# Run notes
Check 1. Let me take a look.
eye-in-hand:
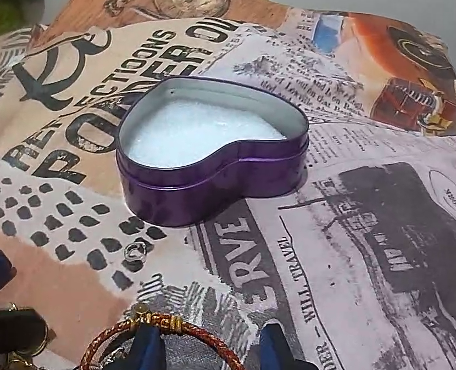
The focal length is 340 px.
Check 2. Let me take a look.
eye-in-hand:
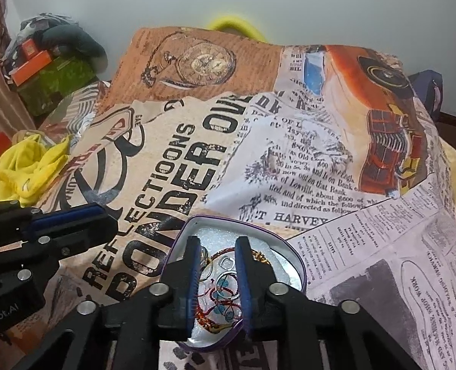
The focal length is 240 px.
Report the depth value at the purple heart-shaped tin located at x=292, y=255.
The distance from the camera to the purple heart-shaped tin located at x=292, y=255 comes out to 5.8 inches.
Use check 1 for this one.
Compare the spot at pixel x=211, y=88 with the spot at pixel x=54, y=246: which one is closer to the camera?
When the spot at pixel x=211, y=88 and the spot at pixel x=54, y=246 are compared by distance to the camera, the closer is the spot at pixel x=54, y=246.
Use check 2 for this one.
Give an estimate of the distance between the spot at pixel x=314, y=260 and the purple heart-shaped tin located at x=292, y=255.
The segment joining the spot at pixel x=314, y=260 and the purple heart-shaped tin located at x=292, y=255 has a length of 1.5 inches.
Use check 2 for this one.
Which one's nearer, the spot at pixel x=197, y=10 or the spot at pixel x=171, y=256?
Of the spot at pixel x=197, y=10 and the spot at pixel x=171, y=256, nearest the camera position is the spot at pixel x=171, y=256.
